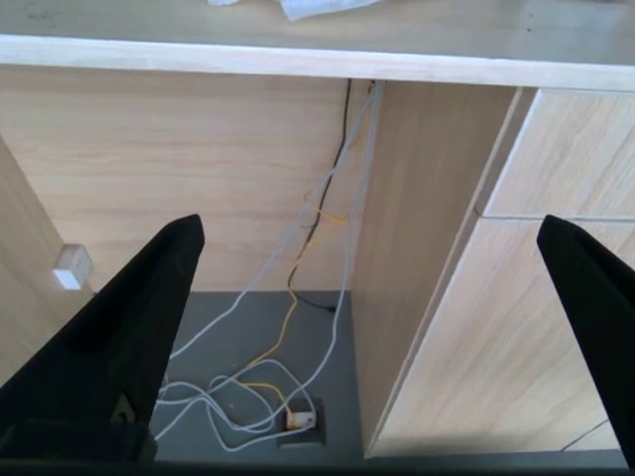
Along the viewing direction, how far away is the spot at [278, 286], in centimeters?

127.4 centimeters

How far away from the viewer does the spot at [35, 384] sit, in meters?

0.077 meters

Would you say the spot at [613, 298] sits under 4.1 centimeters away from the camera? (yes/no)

no

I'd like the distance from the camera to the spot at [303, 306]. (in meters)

1.253 meters

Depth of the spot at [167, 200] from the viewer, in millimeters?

1038 millimeters

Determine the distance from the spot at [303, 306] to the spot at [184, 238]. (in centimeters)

115.2 centimeters

